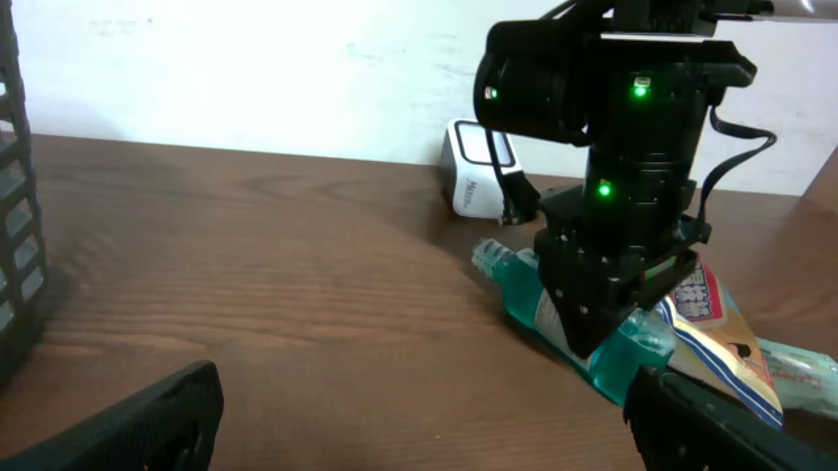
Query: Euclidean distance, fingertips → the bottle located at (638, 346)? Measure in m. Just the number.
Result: 0.251
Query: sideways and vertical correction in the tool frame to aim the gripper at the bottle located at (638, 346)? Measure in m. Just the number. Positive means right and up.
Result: 0.150, -0.125
